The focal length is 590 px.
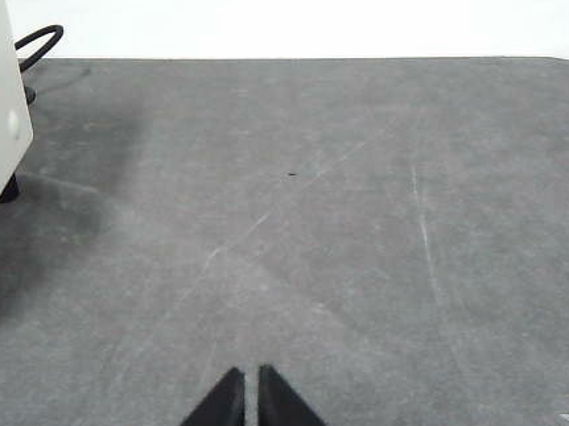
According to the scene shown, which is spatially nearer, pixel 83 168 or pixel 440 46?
pixel 83 168

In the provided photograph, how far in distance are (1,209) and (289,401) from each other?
0.340m

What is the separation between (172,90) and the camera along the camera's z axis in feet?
1.931

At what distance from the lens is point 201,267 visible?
1.116 ft

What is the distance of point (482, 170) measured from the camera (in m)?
0.462

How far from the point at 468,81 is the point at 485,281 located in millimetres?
360

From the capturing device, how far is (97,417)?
24.6cm

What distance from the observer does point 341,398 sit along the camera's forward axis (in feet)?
0.856

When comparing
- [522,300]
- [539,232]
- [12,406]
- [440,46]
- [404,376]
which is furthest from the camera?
[440,46]

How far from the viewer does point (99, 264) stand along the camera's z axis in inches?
13.28

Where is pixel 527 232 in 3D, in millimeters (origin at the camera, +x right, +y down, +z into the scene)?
(153, 13, 387)

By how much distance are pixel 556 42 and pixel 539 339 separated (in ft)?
1.663

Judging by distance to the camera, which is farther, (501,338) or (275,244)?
(275,244)

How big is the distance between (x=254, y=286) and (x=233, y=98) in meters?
0.294

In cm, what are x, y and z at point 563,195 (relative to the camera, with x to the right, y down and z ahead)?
(19.4, -1.1, 43.1)

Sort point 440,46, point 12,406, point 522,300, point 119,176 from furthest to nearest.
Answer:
point 440,46 > point 119,176 > point 522,300 > point 12,406

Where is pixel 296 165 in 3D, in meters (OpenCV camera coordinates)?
(0.009, -0.036, 0.457)

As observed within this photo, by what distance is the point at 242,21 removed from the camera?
660 mm

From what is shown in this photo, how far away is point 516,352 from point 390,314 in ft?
0.203

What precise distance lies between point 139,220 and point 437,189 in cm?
21.1

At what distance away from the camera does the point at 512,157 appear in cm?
48.3

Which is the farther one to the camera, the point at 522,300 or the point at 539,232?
the point at 539,232

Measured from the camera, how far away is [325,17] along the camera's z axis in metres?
0.667
